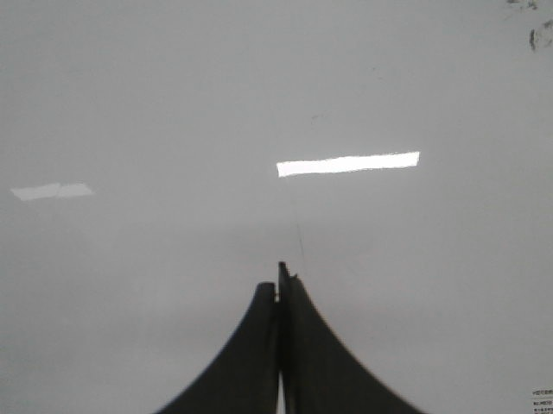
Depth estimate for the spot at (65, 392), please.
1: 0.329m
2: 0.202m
1
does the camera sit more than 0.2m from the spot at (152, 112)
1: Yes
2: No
1
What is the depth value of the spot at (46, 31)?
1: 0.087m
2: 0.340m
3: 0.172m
2
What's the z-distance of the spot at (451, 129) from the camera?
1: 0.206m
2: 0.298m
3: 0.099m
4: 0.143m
2
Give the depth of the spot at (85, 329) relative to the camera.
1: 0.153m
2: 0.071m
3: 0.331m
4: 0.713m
3
